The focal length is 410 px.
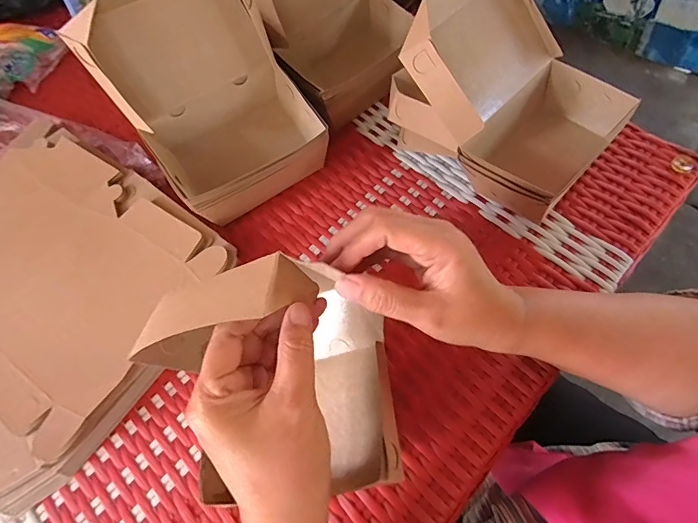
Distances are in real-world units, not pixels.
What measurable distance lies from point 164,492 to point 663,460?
0.36 metres

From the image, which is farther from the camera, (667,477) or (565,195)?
(565,195)

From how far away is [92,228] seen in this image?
1.385ft

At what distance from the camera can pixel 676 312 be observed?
0.29m

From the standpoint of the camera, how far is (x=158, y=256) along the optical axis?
40.0 centimetres

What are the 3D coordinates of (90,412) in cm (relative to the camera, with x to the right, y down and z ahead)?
(-19.6, 11.5, 34.7)

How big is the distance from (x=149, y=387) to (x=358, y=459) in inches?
7.69

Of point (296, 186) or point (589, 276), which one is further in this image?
point (296, 186)

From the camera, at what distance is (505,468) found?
0.45 meters

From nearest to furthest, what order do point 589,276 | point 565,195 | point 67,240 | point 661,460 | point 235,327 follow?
1. point 235,327
2. point 661,460
3. point 589,276
4. point 565,195
5. point 67,240

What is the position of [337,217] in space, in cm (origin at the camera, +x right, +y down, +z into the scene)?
(-0.9, -4.5, 41.7)

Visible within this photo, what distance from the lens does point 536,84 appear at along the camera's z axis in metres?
0.38

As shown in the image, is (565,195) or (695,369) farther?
(565,195)

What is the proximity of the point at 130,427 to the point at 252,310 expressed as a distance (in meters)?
0.21

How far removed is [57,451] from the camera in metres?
0.34

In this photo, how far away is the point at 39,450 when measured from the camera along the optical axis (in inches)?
13.26

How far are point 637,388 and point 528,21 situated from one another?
322mm

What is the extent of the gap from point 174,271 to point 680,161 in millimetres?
495

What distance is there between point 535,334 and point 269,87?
34.0cm

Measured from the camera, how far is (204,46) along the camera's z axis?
355 mm

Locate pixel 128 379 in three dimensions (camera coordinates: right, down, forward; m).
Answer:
(-0.177, 0.095, 0.364)

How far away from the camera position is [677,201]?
365mm

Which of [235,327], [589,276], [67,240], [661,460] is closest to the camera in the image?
[235,327]
